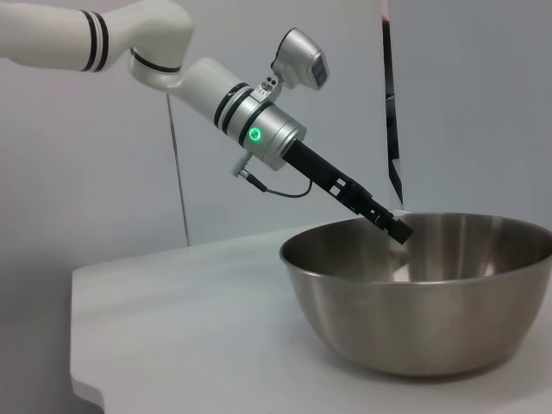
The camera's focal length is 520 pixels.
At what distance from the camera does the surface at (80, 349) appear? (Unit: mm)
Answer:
The depth is 518 millimeters.
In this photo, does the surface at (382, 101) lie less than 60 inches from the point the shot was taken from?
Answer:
yep
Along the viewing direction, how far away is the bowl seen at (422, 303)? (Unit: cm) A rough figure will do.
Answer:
Somewhere near 37 centimeters.
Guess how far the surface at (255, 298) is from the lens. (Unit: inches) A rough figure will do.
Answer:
About 24 inches from the camera.
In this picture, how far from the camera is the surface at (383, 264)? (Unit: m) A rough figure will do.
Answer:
Maybe 0.56 meters.
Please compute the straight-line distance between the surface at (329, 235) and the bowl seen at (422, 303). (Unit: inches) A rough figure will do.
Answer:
Roughly 8 inches in a straight line.
